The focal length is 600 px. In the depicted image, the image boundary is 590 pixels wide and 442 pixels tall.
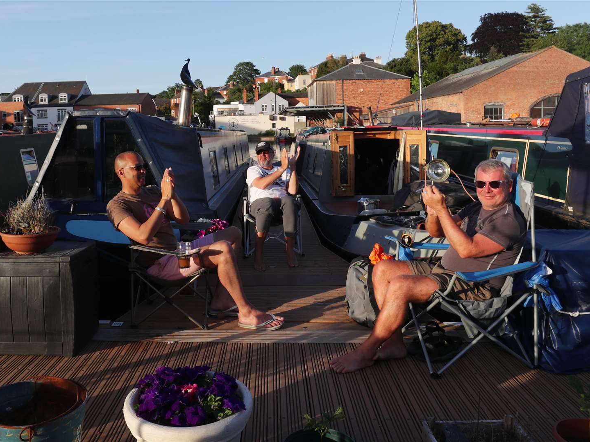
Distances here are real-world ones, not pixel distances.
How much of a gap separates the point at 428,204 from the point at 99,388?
209cm

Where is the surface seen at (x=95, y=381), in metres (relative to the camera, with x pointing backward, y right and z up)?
(-3.33, -1.12, -0.90)

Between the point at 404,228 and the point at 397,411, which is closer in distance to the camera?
the point at 397,411

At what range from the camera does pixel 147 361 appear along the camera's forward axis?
362 centimetres

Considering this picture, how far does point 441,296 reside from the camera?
3.33 metres

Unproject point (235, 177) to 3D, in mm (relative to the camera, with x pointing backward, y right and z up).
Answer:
(-12931, -1295, 957)

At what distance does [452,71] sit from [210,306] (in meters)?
51.9

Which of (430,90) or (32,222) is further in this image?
(430,90)

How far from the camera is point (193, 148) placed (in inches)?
280

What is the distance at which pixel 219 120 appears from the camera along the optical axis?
6017 cm

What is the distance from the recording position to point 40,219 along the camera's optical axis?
369 cm

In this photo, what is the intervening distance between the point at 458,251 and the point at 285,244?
451 cm

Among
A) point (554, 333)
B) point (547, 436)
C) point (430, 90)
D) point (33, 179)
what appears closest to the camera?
point (547, 436)

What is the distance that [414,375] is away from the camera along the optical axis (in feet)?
11.3

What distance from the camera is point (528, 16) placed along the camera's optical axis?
65588 millimetres

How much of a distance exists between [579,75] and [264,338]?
17.4ft

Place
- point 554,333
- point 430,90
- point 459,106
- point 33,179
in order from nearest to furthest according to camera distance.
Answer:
point 554,333 < point 33,179 < point 459,106 < point 430,90

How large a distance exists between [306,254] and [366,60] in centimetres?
7087

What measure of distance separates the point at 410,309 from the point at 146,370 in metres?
1.58

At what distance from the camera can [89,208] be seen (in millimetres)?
5800

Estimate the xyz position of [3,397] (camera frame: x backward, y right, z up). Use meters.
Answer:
(-2.15, -1.05, -0.64)

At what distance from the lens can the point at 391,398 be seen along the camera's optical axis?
10.4 ft

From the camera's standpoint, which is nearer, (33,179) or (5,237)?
(5,237)
